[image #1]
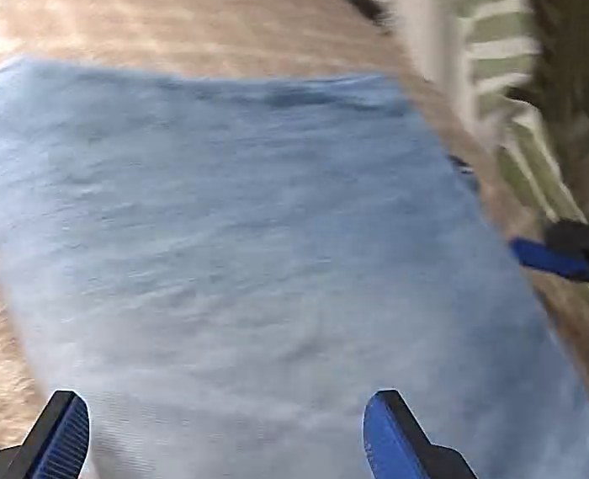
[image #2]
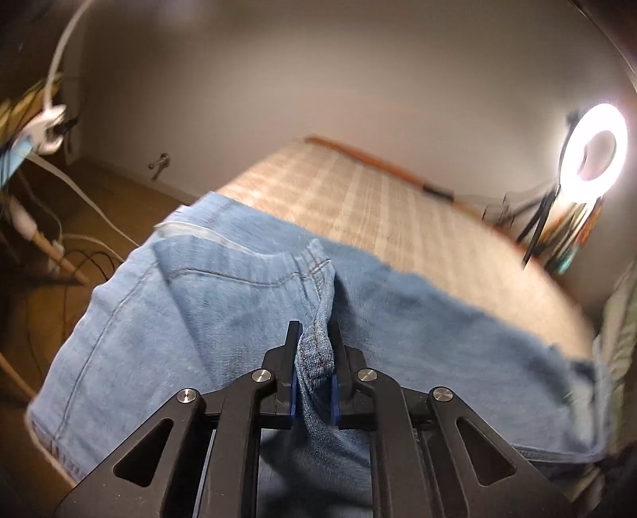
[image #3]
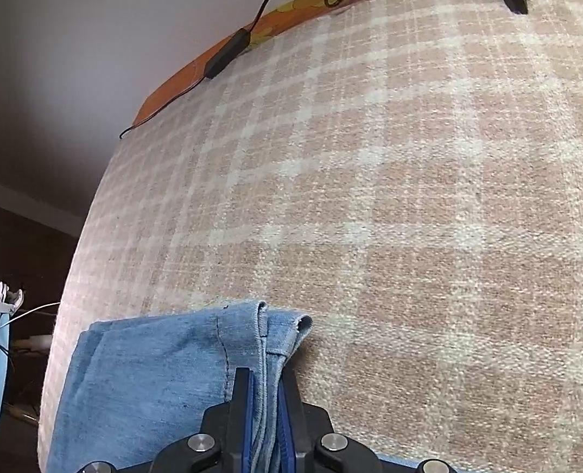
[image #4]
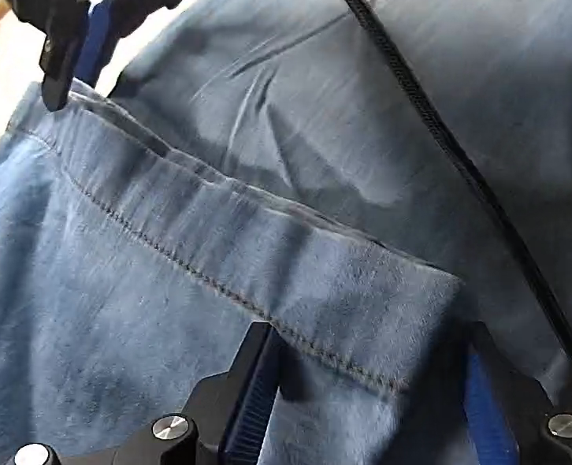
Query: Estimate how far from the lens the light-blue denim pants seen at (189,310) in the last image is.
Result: 14.5 centimetres
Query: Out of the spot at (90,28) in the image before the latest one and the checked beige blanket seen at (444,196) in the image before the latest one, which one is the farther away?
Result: the spot at (90,28) in the image before the latest one
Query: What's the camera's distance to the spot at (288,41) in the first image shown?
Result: 41.3 centimetres
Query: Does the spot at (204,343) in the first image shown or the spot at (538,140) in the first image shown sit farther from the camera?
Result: the spot at (538,140) in the first image shown
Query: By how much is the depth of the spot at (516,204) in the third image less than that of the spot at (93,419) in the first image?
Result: 3.1 centimetres
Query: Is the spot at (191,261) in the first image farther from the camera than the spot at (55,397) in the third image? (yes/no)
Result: no
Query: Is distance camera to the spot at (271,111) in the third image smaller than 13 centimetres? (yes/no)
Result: no
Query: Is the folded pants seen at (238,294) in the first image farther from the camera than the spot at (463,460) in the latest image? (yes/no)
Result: yes
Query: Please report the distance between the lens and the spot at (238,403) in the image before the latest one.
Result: 8.5 centimetres
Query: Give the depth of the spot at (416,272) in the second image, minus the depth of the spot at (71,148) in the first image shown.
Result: 2.9 centimetres
